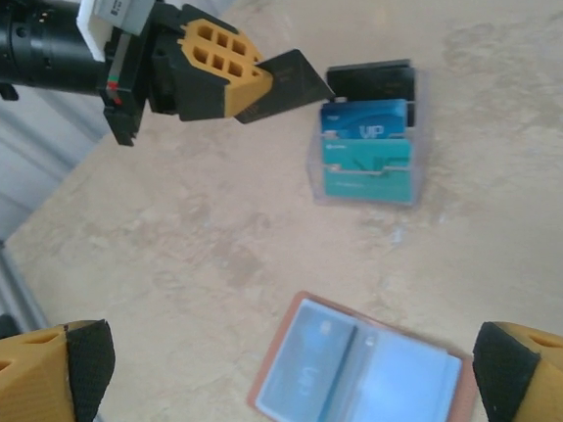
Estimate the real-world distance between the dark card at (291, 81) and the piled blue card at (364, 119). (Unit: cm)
12.8
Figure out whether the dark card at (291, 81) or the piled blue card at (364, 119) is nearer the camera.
dark card
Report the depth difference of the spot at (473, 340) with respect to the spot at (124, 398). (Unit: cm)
-10.1
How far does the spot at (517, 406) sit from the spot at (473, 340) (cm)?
23.4
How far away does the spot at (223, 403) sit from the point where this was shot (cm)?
34.0
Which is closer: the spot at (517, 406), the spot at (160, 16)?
spot at (517, 406)
